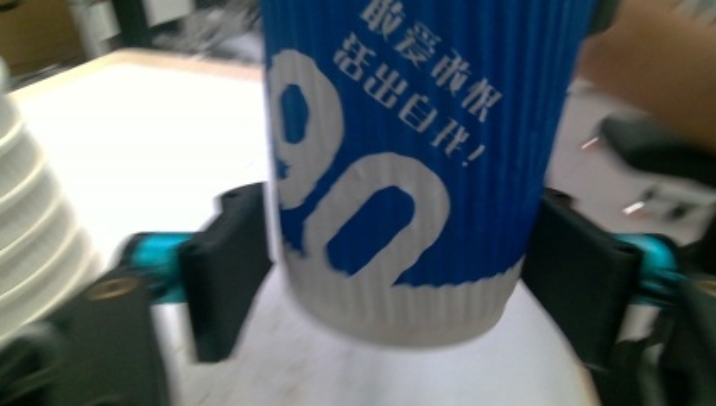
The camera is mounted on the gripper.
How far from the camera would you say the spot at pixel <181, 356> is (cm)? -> 18.4cm.
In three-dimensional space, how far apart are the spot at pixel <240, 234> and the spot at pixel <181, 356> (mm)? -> 139mm.
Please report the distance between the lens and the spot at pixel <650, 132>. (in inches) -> 11.8in.
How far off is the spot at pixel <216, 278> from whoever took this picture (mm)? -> 74mm.
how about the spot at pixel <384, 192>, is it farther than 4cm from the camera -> Yes.
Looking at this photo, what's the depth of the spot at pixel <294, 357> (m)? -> 0.188m.
